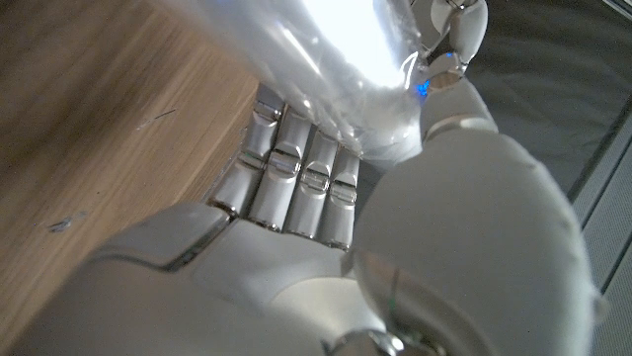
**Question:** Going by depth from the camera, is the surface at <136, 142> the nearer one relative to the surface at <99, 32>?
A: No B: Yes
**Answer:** A

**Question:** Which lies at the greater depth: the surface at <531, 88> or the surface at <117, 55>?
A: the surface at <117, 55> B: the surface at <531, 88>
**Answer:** B

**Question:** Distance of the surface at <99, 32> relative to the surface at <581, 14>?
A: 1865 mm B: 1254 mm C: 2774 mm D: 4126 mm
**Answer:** B

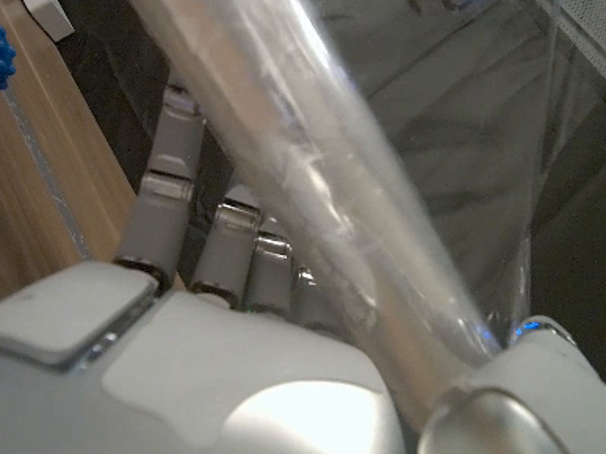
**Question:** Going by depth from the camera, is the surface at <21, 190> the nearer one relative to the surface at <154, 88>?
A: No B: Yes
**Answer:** B

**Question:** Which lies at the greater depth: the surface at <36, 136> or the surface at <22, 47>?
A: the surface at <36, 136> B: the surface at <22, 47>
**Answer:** B

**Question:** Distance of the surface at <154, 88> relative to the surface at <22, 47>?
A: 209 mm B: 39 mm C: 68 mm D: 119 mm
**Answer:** A

